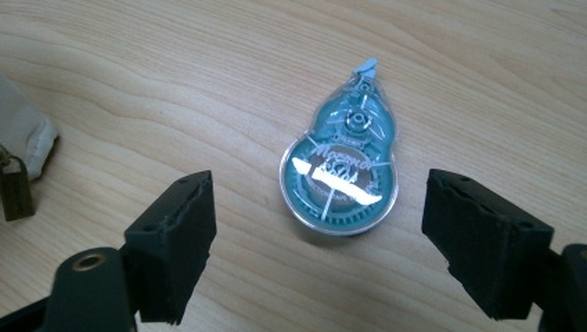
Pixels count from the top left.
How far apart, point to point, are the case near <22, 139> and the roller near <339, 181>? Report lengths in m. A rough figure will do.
0.14 meters
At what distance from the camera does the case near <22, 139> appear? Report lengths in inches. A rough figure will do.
5 inches
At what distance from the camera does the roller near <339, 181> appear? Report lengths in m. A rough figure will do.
0.13 meters
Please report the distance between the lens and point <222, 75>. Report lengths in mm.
173 millimeters
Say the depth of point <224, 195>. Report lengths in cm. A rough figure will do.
14 centimeters
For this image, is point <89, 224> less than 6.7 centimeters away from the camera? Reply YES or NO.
NO
